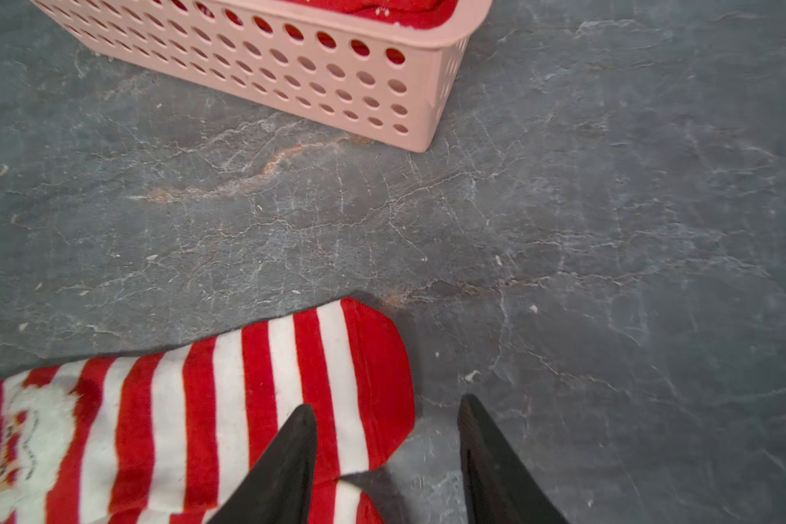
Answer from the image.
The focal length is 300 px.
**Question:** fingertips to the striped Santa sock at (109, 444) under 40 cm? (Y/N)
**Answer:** Y

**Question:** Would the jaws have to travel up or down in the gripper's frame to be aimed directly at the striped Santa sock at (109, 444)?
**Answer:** Down

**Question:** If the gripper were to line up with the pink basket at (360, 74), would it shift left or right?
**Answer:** Left

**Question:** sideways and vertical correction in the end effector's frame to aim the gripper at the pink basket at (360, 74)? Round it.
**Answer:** 1 cm to the left and 10 cm up

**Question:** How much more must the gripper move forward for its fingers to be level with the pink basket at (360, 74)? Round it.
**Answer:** ~10 cm

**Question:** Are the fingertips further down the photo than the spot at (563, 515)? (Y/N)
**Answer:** N

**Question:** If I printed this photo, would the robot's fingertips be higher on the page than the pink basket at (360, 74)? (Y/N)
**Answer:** N

